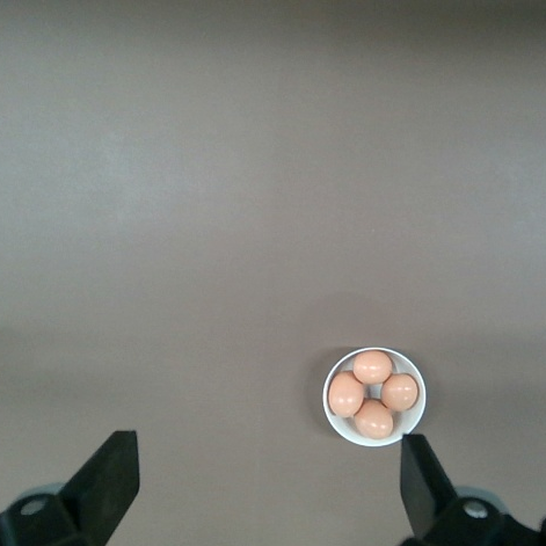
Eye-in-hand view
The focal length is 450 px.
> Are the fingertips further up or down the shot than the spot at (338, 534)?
up
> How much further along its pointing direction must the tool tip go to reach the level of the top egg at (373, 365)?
around 34.0 centimeters
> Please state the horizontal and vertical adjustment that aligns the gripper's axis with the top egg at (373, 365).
right by 9.5 centimeters and down by 7.8 centimeters
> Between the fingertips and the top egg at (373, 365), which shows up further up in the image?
the top egg at (373, 365)
